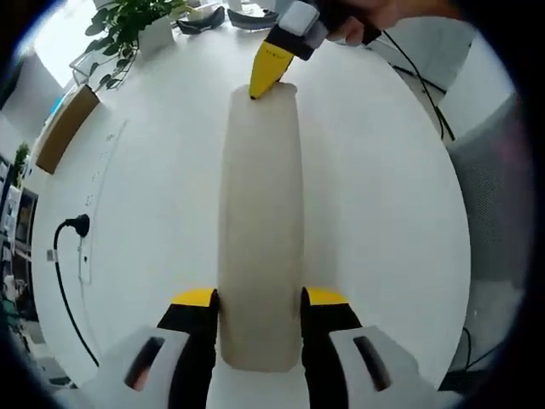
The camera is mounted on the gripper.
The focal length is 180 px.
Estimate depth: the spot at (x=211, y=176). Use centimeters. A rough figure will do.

18 centimeters.

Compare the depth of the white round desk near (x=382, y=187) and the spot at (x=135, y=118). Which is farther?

The spot at (x=135, y=118).

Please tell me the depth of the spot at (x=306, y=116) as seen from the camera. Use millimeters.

199 millimeters.

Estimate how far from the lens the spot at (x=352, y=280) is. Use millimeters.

140 millimeters.

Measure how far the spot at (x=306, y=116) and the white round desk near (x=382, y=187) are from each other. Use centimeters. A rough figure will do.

12 centimeters.

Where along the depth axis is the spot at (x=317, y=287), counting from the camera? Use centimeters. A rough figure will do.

14 centimeters.

